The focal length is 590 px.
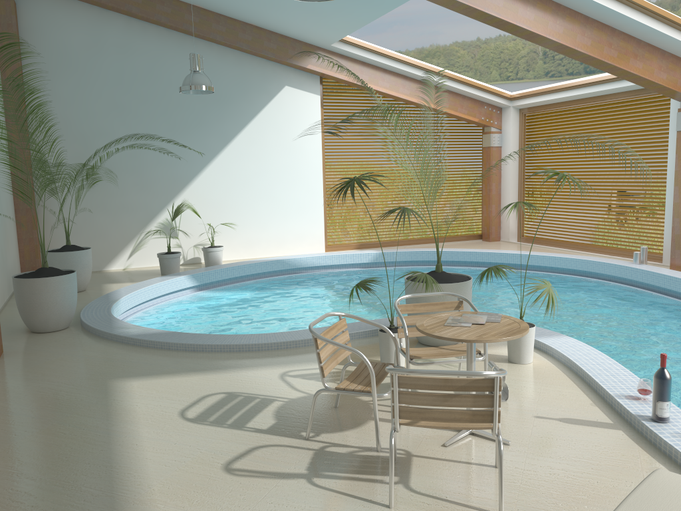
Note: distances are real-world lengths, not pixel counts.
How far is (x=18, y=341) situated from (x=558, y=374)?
5424 millimetres

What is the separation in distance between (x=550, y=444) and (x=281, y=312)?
17.2 ft

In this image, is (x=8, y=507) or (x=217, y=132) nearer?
(x=8, y=507)

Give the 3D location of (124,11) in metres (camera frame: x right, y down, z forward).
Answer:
(-3.77, -4.26, 10.31)

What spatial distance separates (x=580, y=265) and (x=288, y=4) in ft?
22.0

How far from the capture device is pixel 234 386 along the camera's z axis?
15.7ft

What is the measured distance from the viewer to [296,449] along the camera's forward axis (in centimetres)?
366

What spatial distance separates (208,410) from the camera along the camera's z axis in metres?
4.30

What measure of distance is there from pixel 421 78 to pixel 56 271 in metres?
8.52

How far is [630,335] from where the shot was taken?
6.81m

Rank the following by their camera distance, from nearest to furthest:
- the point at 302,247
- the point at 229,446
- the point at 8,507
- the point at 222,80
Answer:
the point at 8,507 → the point at 229,446 → the point at 222,80 → the point at 302,247

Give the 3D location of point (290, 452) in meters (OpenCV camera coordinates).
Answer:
(-0.31, 1.21, 3.63)

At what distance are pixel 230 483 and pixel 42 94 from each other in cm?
921

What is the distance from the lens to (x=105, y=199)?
35.3 ft

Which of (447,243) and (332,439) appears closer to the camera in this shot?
(332,439)

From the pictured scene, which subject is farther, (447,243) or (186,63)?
(447,243)

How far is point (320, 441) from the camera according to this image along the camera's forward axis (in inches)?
148

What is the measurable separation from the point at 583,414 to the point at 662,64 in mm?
6577

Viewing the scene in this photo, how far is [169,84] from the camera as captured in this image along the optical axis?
10962mm

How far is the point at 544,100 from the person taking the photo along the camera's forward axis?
39.9ft

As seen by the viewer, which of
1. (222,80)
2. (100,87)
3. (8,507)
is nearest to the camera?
(8,507)

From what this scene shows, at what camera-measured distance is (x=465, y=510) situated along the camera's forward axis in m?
2.95

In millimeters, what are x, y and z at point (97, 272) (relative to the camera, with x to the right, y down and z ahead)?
(-4461, 311, 10824)
